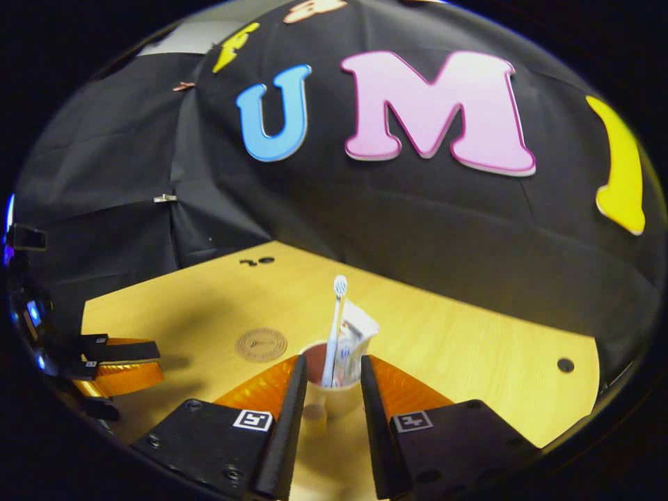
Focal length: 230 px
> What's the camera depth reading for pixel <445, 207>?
358 millimeters
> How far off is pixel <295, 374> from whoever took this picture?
108 millimeters
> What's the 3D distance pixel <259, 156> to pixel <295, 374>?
655 millimeters
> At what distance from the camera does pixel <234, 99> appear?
519 millimeters
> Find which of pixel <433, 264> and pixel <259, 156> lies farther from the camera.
pixel <259, 156>
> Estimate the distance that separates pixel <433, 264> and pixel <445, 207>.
142 millimeters
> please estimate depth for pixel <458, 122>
267 millimeters
